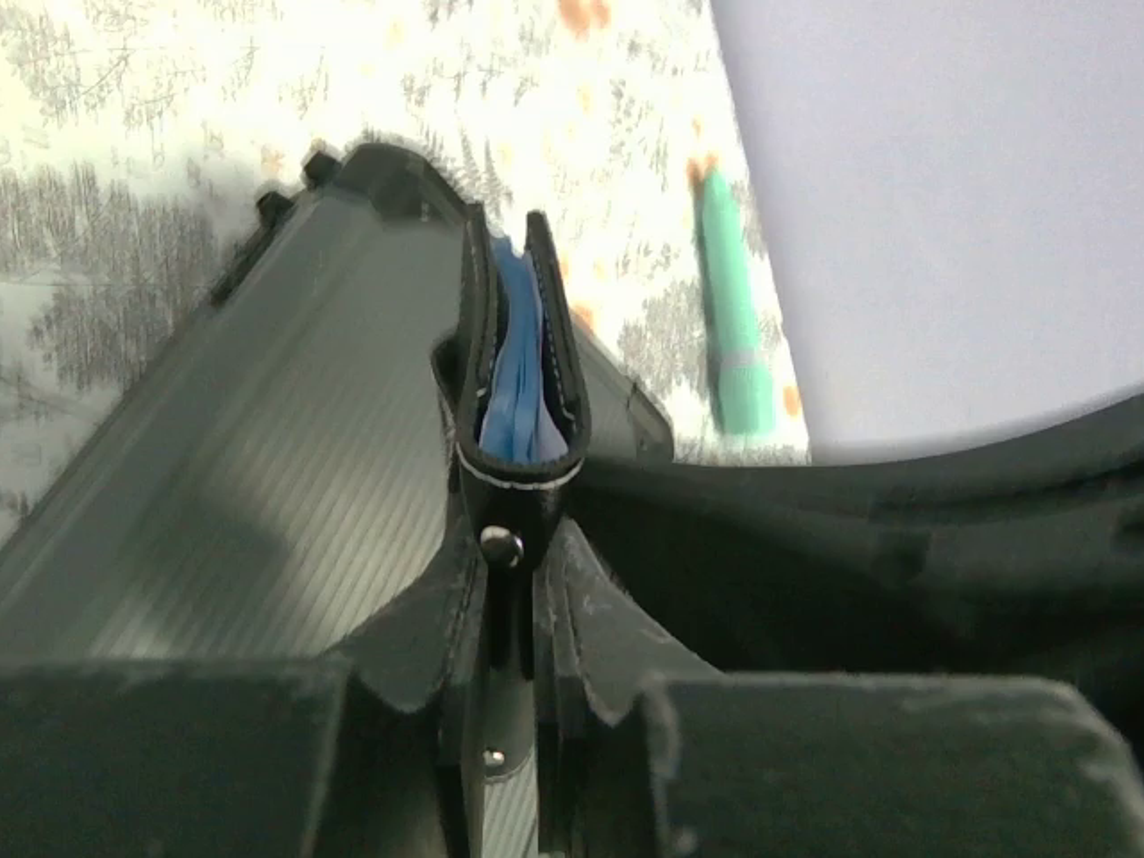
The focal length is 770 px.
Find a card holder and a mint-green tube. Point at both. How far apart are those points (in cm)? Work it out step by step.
Card holder: pixel (506, 487), depth ≈ 10.2 cm
Mint-green tube: pixel (744, 376), depth ≈ 64.2 cm
Offset across the image ≈ 19.1 cm
Depth offset = 64.2 − 10.2 = 54.0 cm
Distance = √(offset across the image² + depth offset²) = √(19.1² + 54.0²) = 57.3 cm
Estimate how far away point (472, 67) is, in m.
0.477
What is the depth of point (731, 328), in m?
0.646
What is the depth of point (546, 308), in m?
0.126
